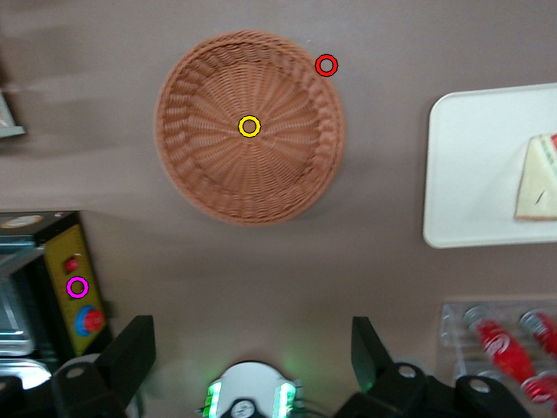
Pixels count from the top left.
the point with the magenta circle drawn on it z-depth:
621 millimetres
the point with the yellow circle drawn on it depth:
549 millimetres
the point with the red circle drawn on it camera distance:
527 millimetres
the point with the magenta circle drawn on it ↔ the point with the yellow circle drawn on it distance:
435 millimetres
